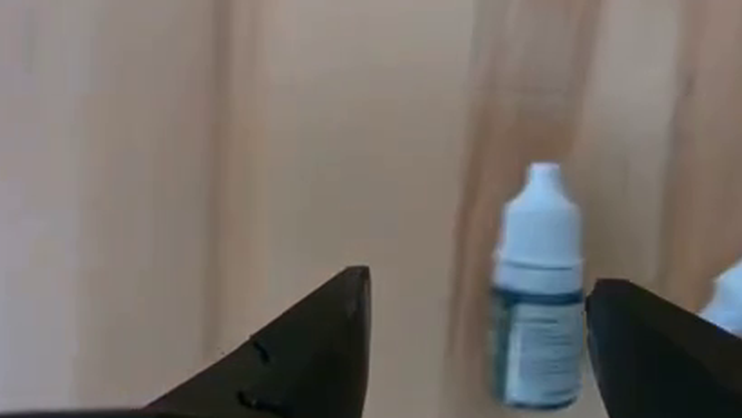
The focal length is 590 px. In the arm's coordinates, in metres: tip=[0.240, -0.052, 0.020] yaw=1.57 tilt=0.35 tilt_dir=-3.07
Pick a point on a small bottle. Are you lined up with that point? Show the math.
Small bottle: pixel (540, 294)
Going straight down, the gripper lands at: (483, 287)
Error right in the picture ≈ 0.010 m
Error up in the picture ≈ -0.001 m
Picture right, in the arm's axes = (cos(yaw), sin(yaw)) = (cos(1.57), sin(1.57)) = (0.001, 1.000)
Picture up, in the arm's axes = (-sin(yaw), cos(yaw)) = (-1.000, 0.001)
Move = error right × picture right + error up × picture up = 0.010 × (0.001, 1.000) + (-0.001) × (-1.000, 0.001) = (0.001, 0.010) m
Target = tip + move = (0.240, -0.052) + (0.001, 0.010) = (0.241, -0.042) m
Length of the move = √(0.001² + 0.010²) = 0.010 m
Lined up (within 0.02 m)? 0.010 < 0.02, so yes
